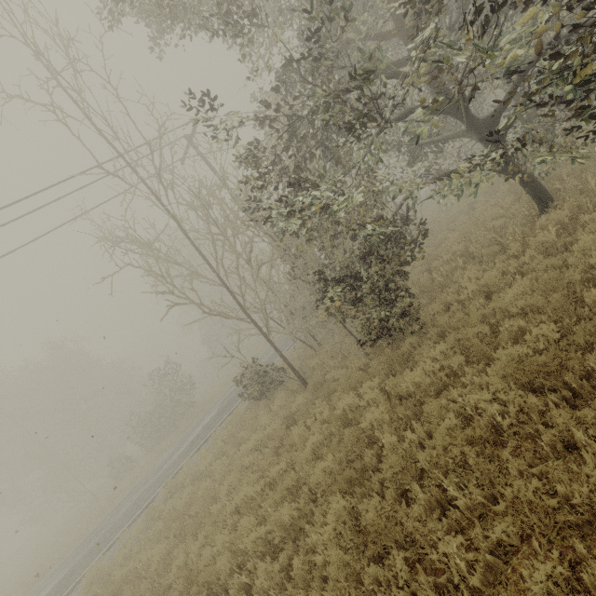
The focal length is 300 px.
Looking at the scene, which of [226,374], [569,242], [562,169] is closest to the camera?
[569,242]

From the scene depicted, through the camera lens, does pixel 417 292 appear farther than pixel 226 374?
No

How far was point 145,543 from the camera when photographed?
1010 cm

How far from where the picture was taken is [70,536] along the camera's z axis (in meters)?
20.5

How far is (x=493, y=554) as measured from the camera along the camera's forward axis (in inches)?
130

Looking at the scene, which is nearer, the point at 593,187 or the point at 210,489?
the point at 593,187

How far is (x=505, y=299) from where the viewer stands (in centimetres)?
617

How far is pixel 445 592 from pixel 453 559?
51cm

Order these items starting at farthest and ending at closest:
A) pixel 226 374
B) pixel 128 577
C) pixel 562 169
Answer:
pixel 226 374 > pixel 562 169 > pixel 128 577

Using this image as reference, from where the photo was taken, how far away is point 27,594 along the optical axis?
17172mm

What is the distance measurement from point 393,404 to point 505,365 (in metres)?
2.22

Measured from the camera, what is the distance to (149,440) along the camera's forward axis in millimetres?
24891

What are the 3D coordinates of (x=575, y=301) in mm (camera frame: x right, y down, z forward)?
(5141, 60, 5512)

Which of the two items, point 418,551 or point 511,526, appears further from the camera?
point 418,551

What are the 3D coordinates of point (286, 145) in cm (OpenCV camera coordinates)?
(-30, -395, 772)

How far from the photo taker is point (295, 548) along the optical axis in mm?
5523

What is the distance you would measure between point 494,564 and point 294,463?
535 cm

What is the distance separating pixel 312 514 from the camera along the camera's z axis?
19.1 ft

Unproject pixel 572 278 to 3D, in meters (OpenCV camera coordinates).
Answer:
(4.99, -0.35, 5.42)

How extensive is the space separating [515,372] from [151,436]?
27328 mm

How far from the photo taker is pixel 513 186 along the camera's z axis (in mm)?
11812
